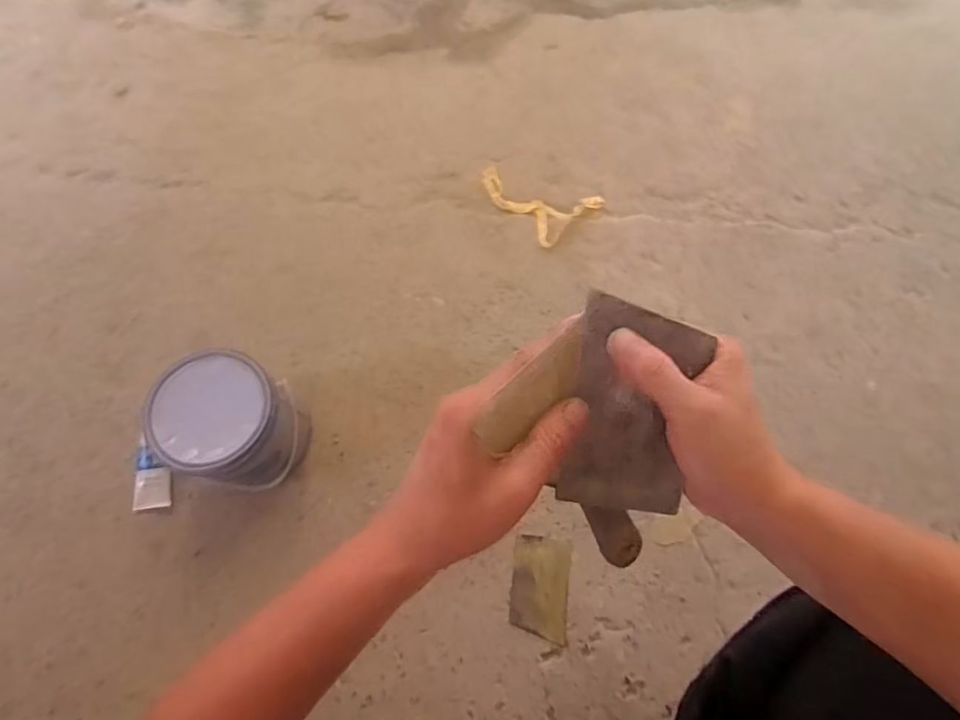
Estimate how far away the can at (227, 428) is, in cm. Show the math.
Edge pixels: (143, 419), (310, 419)
Real size ≈ 22.3 cm
Size in pixels = 310 - 143 = 167 px
Focal length ≈ 520 px
Depth = focal length * real size / size in pixels = 520 * 22.3 / 167 = 69.4 cm
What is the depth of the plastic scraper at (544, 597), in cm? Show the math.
Edge pixels: (542, 535), (537, 636)
Real size ≈ 13.5 cm
Size in pixels = sqrt((542 - 537)^2 + (636 - 535)^2) = 101 px
Depth = focal length * real size / size in pixels = 520 * 13.5 / 101 = 69.5 cm
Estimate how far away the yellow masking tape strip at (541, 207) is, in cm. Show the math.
Edge pixels: (482, 173), (603, 208)
Real size ≈ 22.3 cm
Size in pixels = sqrt((603 - 482)^2 + (208 - 173)^2) = 126 px
Depth = focal length * real size / size in pixels = 520 * 22.3 / 126 = 92.0 cm
